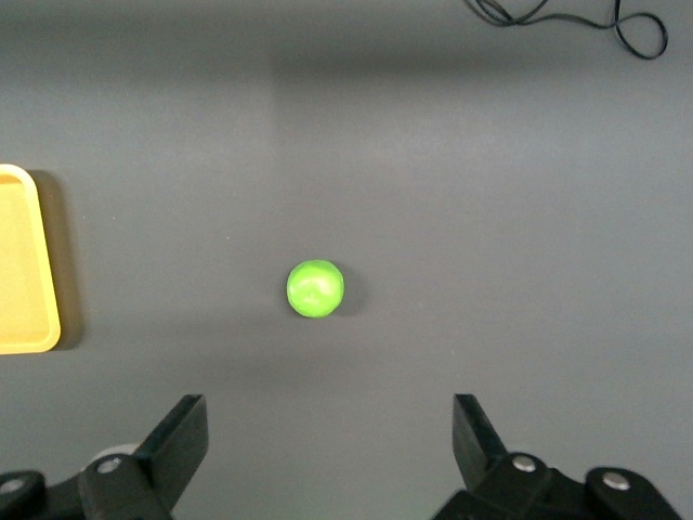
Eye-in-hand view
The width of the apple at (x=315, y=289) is 8 centimeters.
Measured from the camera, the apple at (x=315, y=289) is 54 centimeters away.
